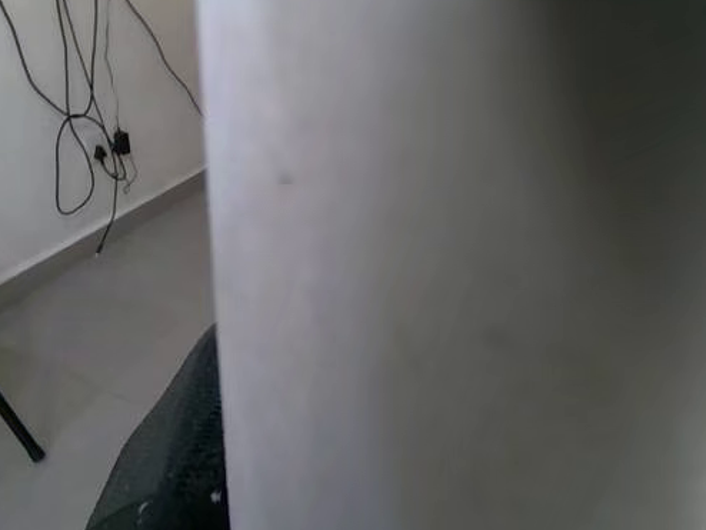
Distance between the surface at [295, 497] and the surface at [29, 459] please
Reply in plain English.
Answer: The segment joining the surface at [295, 497] and the surface at [29, 459] has a length of 1.091 m.
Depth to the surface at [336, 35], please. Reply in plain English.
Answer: From the viewpoint of this photo, the surface at [336, 35] is 0.051 m away.
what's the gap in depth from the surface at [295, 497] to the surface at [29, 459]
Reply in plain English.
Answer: The front-to-back separation from the surface at [295, 497] back to the surface at [29, 459] is 0.900 m.
